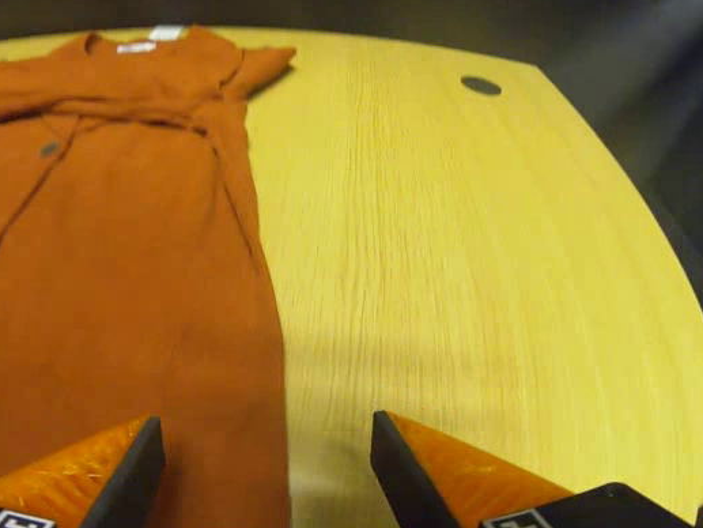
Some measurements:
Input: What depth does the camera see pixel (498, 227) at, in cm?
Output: Looks like 33 cm.
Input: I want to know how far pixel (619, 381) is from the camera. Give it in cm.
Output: It's about 24 cm away.
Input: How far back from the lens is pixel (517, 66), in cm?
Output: Maybe 60 cm.
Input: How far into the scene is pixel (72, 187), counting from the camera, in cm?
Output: Roughly 28 cm from the viewpoint.
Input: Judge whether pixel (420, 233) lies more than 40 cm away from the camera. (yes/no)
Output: No
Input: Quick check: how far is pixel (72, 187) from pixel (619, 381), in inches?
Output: Approximately 17 in.
